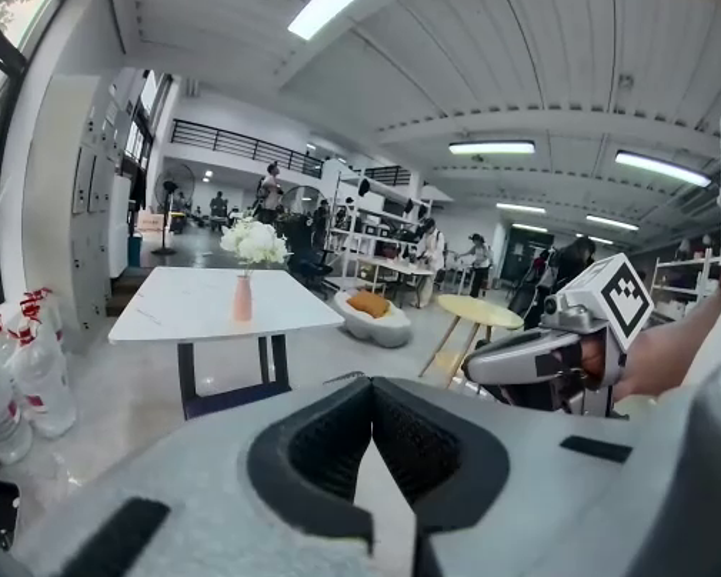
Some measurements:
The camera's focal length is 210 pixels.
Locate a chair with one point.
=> 371,323
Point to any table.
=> 223,310
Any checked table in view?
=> No.
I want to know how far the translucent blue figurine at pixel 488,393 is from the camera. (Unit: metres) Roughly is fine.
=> I'd need a view that shows the translucent blue figurine, and this one doesn't.
